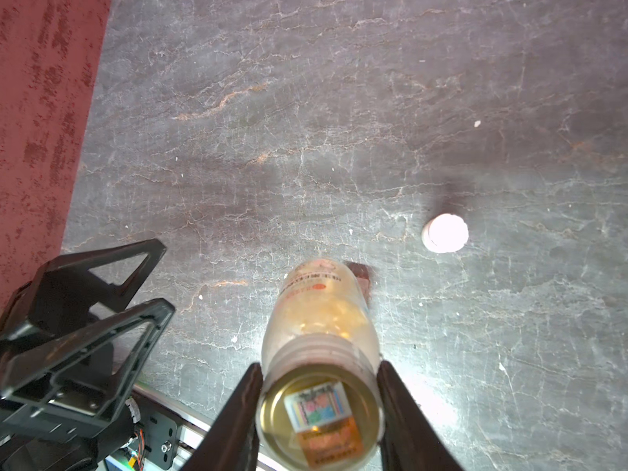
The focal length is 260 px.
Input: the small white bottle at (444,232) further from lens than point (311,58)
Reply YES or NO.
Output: NO.
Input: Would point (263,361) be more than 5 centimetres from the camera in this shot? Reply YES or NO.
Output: YES.
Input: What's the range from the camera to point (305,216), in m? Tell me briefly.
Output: Measured from the camera, point (305,216) is 0.354 metres away.
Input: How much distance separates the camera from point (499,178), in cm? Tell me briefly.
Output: The distance from the camera to point (499,178) is 28.6 centimetres.
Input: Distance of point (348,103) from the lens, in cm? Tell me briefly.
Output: Point (348,103) lies at roughly 34.3 centimetres from the camera.
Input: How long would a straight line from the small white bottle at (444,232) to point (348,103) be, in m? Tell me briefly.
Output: The straight-line distance between the small white bottle at (444,232) and point (348,103) is 0.206 metres.
